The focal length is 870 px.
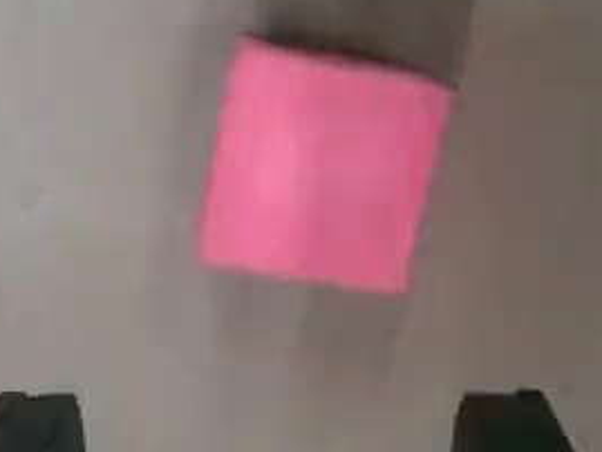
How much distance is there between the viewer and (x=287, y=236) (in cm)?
23.6

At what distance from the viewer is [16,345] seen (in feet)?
0.994

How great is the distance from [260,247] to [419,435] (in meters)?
0.124

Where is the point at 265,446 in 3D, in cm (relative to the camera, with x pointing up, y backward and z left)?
(-7.8, -32.0, 1.3)

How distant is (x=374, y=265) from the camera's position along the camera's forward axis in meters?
0.241

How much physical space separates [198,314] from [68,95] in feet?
0.283

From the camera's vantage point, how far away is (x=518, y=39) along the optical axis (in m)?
0.284

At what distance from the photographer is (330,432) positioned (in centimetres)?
32.0

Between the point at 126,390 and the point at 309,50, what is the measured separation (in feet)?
0.453

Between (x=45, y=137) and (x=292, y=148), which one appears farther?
(x=45, y=137)

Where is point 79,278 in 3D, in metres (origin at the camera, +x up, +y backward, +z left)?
(-0.017, -0.298, 0.075)

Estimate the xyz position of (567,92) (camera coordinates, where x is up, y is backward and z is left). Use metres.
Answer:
(0.046, -0.290, -0.091)

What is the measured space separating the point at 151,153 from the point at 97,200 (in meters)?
0.024

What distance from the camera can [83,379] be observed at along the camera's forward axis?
30.8 cm

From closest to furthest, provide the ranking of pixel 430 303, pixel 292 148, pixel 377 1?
pixel 292 148
pixel 377 1
pixel 430 303

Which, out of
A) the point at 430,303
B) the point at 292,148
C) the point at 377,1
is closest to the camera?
the point at 292,148

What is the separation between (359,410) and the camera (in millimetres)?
318

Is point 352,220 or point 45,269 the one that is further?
point 45,269

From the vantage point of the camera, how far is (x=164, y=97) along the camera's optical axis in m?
0.282

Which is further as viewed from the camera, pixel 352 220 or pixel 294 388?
pixel 294 388

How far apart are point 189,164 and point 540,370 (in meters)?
0.147

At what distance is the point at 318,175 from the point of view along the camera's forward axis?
0.763 ft

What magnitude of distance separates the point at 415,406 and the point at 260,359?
2.32 inches
